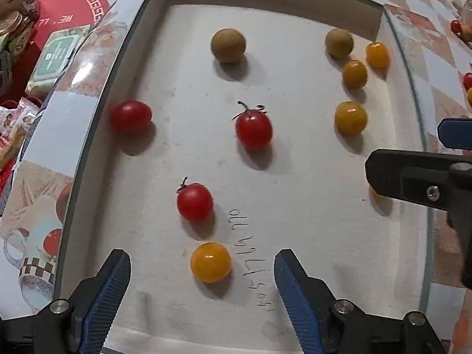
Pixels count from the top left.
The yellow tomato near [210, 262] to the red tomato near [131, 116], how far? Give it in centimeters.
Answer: 9.6 cm
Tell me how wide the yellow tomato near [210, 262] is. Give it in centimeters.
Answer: 2.1 cm
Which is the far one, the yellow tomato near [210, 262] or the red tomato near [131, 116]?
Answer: The red tomato
